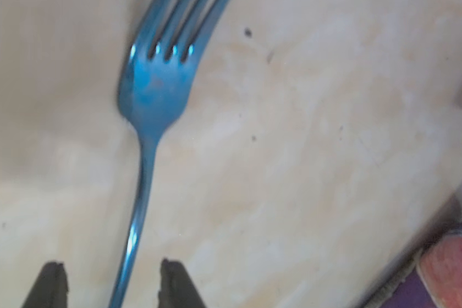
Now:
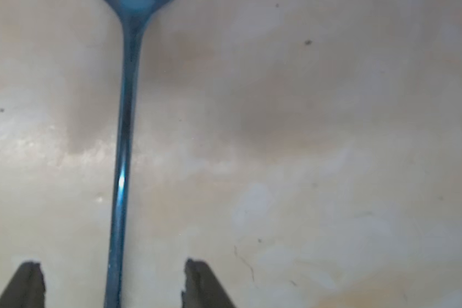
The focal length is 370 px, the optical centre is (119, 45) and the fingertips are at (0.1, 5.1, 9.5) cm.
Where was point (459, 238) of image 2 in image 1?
[310, 247]
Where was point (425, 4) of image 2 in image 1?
[316, 109]
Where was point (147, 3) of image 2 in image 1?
[160, 120]
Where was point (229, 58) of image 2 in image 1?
[205, 151]
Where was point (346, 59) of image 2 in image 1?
[272, 146]
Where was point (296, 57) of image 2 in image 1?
[245, 148]
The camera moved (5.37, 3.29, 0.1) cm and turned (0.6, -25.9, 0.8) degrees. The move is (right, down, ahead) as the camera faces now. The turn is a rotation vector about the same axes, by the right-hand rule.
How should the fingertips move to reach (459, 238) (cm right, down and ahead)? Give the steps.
Match in image 1: (310, 247)
Lens distortion: small
Corrected for the turn = (310, 247) rotated by (-0.6, 25.9, -0.8) degrees = (622, 347)
Shift in x = 622 - 459 = 163 px
Pixels from centre = 622 - 119 = 503 px
Depth = (focal length * move right - pixels from centre * move ahead) / shift = (370 * 5.37 - 503 * 0.1) / 163 = (1986.9 - 50.3) / 163 = 1936.6 / 163 = 11.9 cm
Right of the camera ~ 11.0 cm
Down from the camera ~ 5.8 cm
From the fingertips = (right, down, depth) - fingertips = (11.0, 5.8, 11.9) - (0.1, 5.1, 9.5) = (10.9, 0.7, 2.4) cm
Between the fingers? no
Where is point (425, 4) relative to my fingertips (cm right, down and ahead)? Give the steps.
Match in image 1: (316, 109)
Lens distortion: small
Corrected for the turn = (316, 109) rotated by (-0.6, 25.9, -0.8) degrees = (630, 140)
Shift in x = 630 - 425 = 205 px
Pixels from centre = 630 - 119 = 511 px
Depth = (focal length * move right - pixels from centre * move ahead) / shift = (370 * 5.37 - 511 * 0.1) / 205 = (1986.9 - 51.1) / 205 = 1935.8 / 205 = 9.4 cm
Right of the camera = (x - centre x) * depth / focal length = (425 - 119) * 9.4 / 370 = 7.8 cm
Down from the camera = (y - centre y) * depth / focal length = (4 - 45) * 9.4 / 370 = -1.0 cm
From the fingertips = (right, down, depth) - fingertips = (7.8, -1.0, 9.4) - (0.1, 5.1, 9.5) = (7.7, -6.1, -0.1) cm
Between the fingers? no
